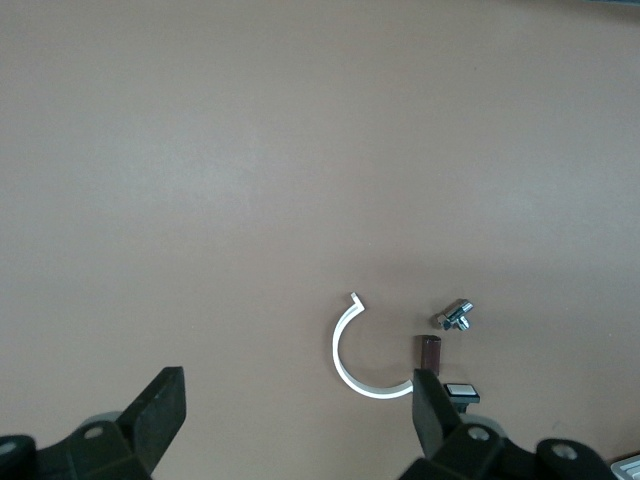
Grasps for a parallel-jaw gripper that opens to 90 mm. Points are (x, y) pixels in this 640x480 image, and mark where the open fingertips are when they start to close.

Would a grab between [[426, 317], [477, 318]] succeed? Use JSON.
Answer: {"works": true}

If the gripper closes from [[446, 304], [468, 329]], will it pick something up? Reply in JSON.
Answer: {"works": true}

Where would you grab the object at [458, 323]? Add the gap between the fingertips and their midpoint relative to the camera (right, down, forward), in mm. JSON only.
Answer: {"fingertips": [[433, 330], [476, 298]], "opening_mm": 88, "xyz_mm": [215, 114, 630]}

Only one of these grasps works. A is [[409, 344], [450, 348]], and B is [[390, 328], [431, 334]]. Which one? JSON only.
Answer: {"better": "A", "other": "finger_hits_object"}

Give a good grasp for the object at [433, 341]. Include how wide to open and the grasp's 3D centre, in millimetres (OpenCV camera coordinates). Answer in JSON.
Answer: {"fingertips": [[415, 348], [444, 350]], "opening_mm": 48, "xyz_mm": [175, 173, 636]}

